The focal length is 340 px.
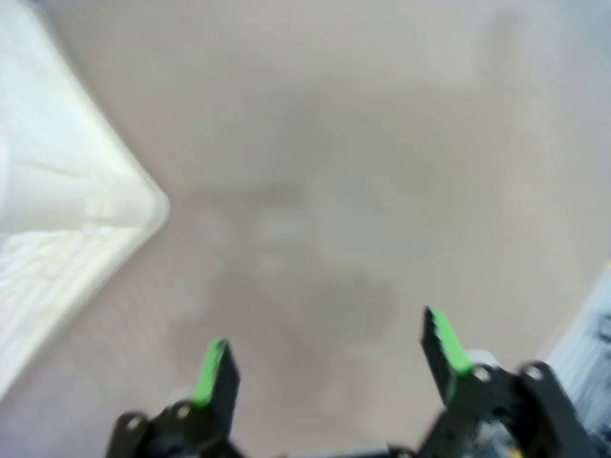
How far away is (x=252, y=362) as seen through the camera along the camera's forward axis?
9.27 inches

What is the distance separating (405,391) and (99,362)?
242 mm

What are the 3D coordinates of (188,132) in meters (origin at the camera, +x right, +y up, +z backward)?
(-0.085, 0.079, -0.219)

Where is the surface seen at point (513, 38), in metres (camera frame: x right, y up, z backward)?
(0.204, 0.211, -0.264)

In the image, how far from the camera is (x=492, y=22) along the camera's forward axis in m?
0.259

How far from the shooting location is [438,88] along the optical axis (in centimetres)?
25.1

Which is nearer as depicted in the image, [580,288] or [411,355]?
[411,355]

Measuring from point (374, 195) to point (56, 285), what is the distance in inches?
9.65

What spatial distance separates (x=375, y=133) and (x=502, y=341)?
0.217 m

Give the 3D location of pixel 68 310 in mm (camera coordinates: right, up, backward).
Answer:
(-179, -47, -206)

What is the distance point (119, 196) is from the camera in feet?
0.689

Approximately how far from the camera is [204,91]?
0.219 metres

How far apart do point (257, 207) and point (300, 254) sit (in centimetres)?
4.4

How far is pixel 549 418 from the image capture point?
0.073 meters

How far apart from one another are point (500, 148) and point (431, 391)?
22.0 cm

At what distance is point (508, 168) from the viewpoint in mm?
267

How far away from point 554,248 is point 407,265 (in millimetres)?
171

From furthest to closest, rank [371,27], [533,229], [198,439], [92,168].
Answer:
[533,229] → [371,27] → [92,168] → [198,439]

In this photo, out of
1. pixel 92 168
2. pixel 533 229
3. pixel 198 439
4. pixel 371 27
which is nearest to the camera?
pixel 198 439

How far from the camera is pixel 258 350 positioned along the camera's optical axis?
23.6 centimetres

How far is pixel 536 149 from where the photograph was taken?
273 mm

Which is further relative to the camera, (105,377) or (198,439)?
(105,377)

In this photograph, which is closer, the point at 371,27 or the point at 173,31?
the point at 173,31
